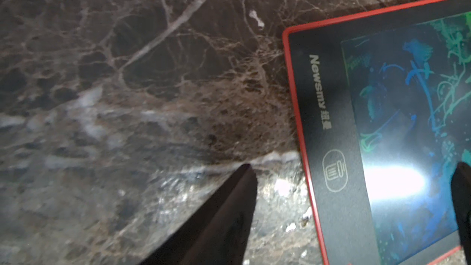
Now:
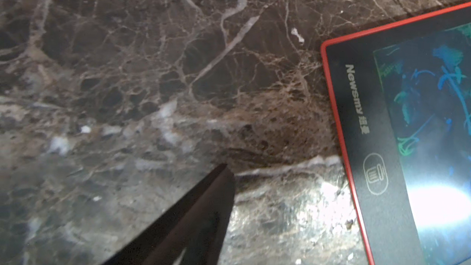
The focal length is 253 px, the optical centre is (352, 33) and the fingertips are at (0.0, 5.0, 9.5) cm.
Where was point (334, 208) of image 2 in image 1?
[289, 205]
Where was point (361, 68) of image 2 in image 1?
[329, 59]
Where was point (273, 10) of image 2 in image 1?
out of view
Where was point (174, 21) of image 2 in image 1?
out of view
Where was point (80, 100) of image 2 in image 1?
out of view
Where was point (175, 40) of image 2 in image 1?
[101, 15]
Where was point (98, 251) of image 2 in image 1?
out of view
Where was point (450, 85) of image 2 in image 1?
[418, 80]
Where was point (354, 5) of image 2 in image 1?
out of view
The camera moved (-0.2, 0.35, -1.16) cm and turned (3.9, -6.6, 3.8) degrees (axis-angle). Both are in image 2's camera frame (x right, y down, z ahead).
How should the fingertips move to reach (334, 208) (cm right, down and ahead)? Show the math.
Same point in image 1: (289, 205)
Lens distortion: small
Corrected for the turn = (289, 205) rotated by (-3.9, 6.6, -3.8) degrees = (329, 231)
Parallax in y = 231 - 208 = 23 px
Pixels from centre = 231 - 33 = 198 px
Depth = (focal length * move down - pixels from centre * move ahead) / parallax = (253 * 0.35 - 198 * (-1.16)) / 23 = (88.55 - (-229.68)) / 23 = 318.23 / 23 = 13.8 cm
Right of the camera ~ -1.0 cm
Down from the camera ~ 8.9 cm
Offset = (right, down, depth) - fingertips = (-1.0, 8.9, 13.8) - (0.0, 5.0, 9.5) = (-1.0, 3.9, 4.3) cm
Between the fingers? no
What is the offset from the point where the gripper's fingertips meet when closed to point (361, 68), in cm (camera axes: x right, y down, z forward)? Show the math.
Same point in image 1: (329, 59)
Lens distortion: small
Corrected for the turn = (329, 59) rotated by (-3.9, 6.6, -3.8) degrees = (360, 77)
Parallax in y = 77 - 68 = 9 px, too small to triangulate
Estimated depth ~ 14.0 cm
Right of the camera = (x - centre x) * depth / focal length = (361 - 352) * 14.0 / 253 = 0.5 cm
Down from the camera = (y - centre y) * depth / focal length = (68 - 33) * 14.0 / 253 = 1.9 cm
Offset = (right, down, depth) - fingertips = (0.5, 1.9, 14.0) - (0.0, 5.0, 9.5) = (0.5, -3.1, 4.5) cm
Between the fingers? no
